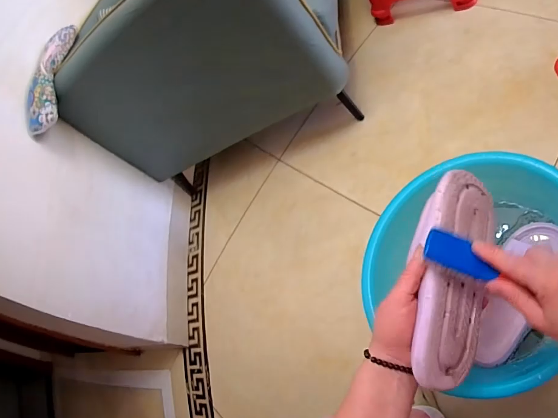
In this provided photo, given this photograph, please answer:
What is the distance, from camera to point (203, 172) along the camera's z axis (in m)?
1.527

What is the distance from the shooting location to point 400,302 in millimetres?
328

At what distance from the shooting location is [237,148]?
143.6 cm

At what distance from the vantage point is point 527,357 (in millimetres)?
428

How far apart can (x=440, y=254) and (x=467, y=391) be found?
25.9 cm

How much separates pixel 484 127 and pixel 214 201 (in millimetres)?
967

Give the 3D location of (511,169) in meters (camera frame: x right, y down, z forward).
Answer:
(0.342, -0.056, 0.477)

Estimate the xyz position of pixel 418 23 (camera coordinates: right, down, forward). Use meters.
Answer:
(0.444, -0.641, 1.105)

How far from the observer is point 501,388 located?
38.4 cm

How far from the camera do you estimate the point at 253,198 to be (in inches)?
49.82

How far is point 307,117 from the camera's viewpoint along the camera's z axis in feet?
4.131

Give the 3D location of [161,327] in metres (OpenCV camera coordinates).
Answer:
(-0.408, 0.380, 1.150)

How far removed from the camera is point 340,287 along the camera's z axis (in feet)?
3.073

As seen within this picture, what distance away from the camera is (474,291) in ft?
1.133
